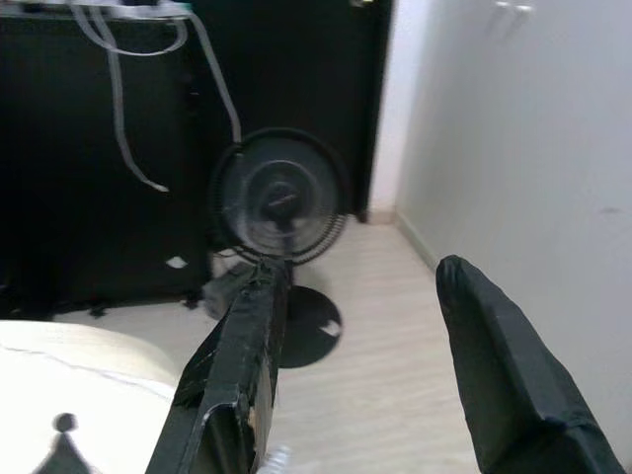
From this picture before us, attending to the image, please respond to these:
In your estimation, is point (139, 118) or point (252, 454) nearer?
point (252, 454)

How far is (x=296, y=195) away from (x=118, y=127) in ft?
1.409

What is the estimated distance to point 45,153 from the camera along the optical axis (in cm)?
91.4

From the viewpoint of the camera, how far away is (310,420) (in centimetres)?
97.3

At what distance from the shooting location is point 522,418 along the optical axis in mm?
64

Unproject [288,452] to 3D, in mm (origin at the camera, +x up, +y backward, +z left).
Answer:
(-487, -906, 65)

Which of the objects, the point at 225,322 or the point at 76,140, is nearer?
the point at 225,322

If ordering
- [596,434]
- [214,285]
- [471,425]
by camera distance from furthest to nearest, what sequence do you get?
[214,285], [471,425], [596,434]

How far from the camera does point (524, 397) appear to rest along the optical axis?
0.064m

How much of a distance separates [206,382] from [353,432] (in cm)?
99.7

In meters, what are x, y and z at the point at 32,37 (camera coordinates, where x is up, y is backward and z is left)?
(0.400, -0.815, 0.574)

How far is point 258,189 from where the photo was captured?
3.060ft

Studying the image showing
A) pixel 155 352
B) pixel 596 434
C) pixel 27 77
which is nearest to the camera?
pixel 596 434

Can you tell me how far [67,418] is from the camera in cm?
38.9

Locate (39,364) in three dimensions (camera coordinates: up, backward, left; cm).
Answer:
(-13.5, -42.2, 29.1)

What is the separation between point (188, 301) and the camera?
4.095 feet

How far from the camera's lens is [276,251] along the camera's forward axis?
98.0 centimetres

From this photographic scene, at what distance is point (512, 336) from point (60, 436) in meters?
0.442

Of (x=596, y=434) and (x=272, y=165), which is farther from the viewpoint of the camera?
(x=272, y=165)

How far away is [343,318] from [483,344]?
1.210m

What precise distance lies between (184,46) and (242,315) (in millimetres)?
953

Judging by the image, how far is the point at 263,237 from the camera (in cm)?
96.2

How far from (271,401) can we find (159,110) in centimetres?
95.9
